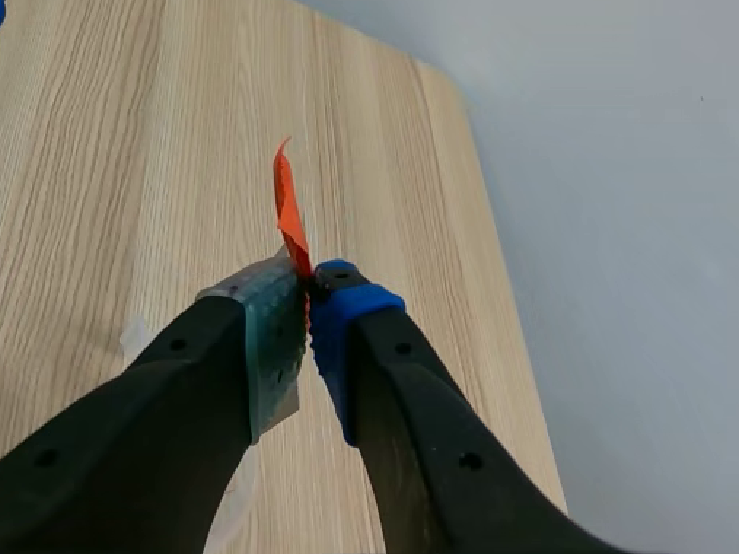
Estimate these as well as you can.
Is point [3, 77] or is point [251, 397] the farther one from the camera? point [3, 77]
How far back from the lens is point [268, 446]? 39.3 cm
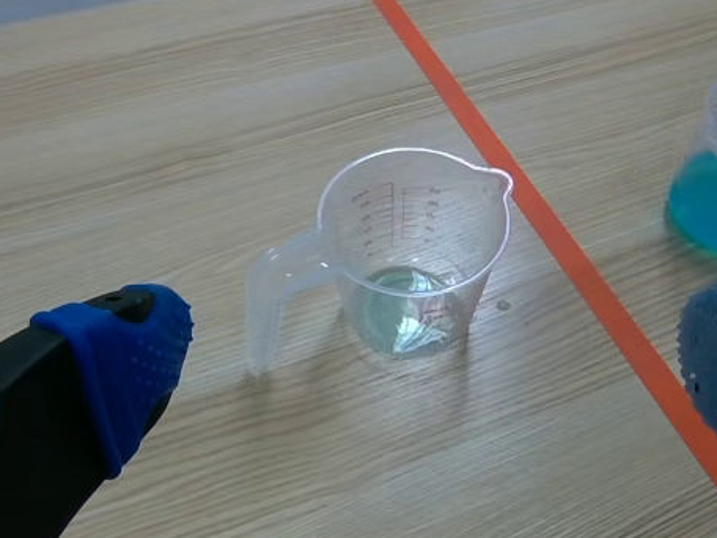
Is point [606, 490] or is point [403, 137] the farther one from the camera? point [403, 137]
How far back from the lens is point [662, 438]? 32.0 cm
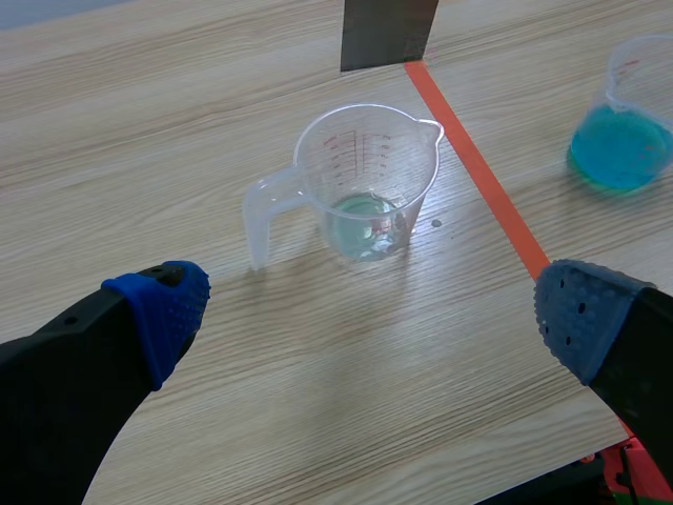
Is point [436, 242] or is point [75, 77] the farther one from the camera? point [75, 77]
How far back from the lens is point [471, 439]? 27.3 cm
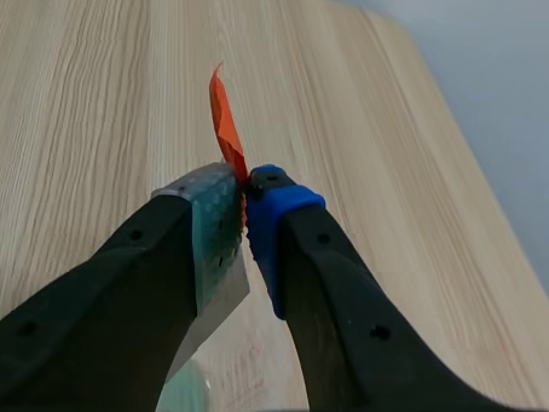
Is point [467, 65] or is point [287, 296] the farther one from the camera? point [467, 65]
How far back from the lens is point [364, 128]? 52.1 cm
